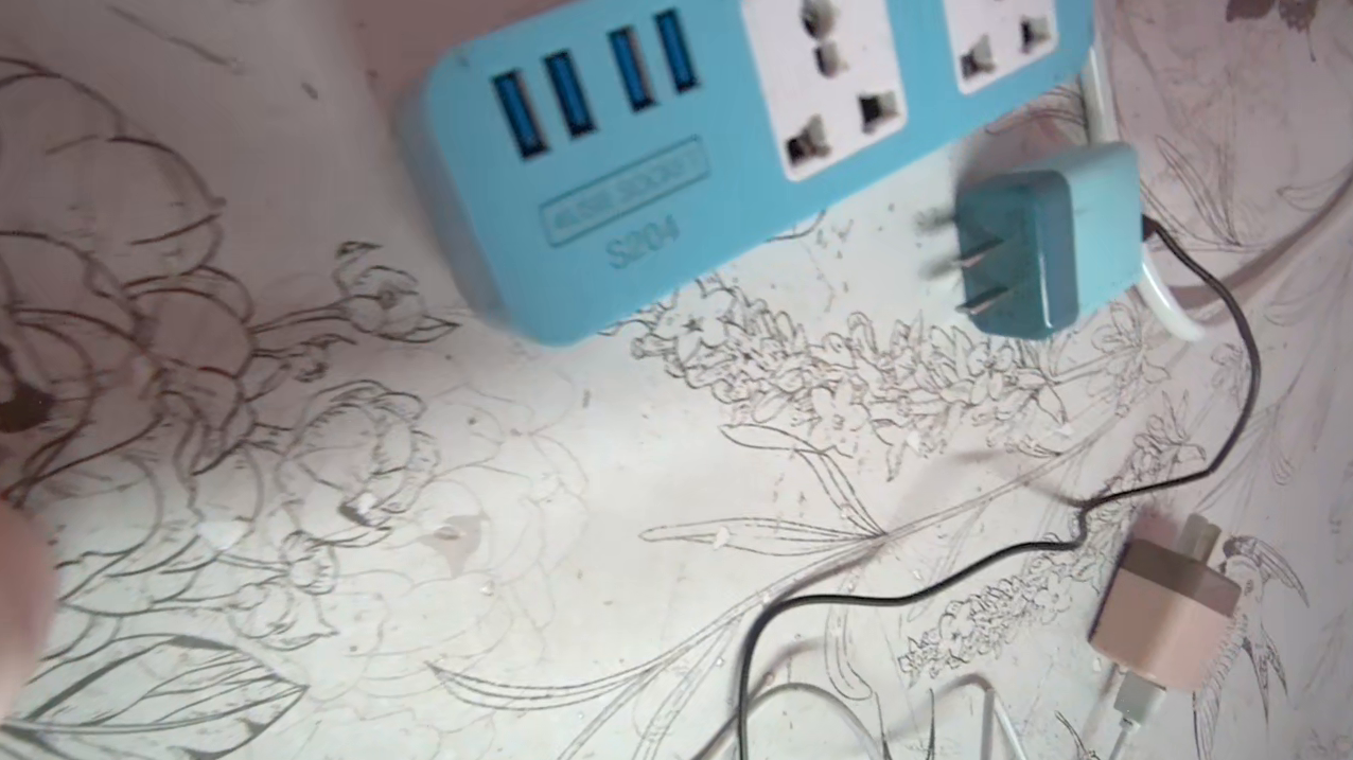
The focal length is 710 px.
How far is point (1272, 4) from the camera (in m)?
0.258
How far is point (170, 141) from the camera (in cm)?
12.0
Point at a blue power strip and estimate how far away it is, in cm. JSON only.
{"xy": [604, 162], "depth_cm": 12.4}
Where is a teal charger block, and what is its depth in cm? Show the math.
Position in the image: (1050, 229)
Edges: (960, 253), (1142, 234)
Apparent span = √((1142 − 960)² + (253 − 234)²) = 183 px
True span ≈ 5.2 cm
Depth = focal length × true span ÷ apparent span = 710 × 5.2 ÷ 183 = 20.2 cm
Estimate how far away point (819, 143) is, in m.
0.145
